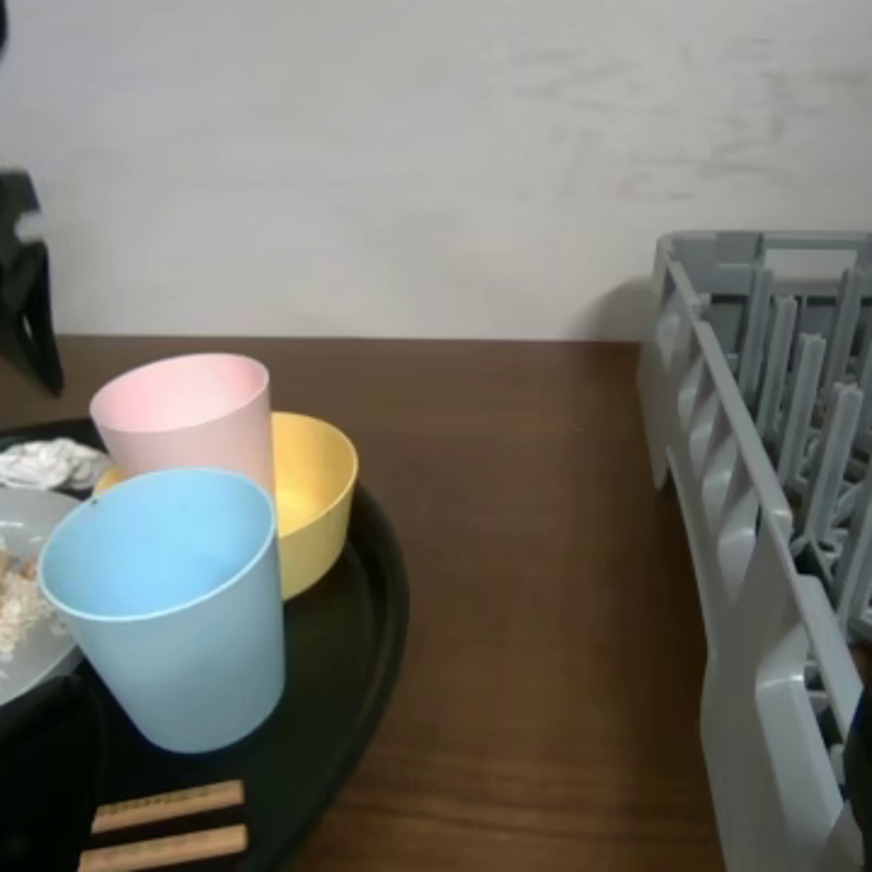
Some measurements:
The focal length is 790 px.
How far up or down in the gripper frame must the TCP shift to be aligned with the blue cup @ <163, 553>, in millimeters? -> The TCP, moving up or down in the gripper frame to center on the blue cup @ <163, 553>, needs to go 97 mm down.
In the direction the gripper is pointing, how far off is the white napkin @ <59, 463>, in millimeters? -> It's 312 mm.
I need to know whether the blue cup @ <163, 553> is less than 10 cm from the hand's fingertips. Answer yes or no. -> No
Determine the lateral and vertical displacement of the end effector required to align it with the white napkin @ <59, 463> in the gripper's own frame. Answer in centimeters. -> Shift 22.9 cm to the left and 12.3 cm down.
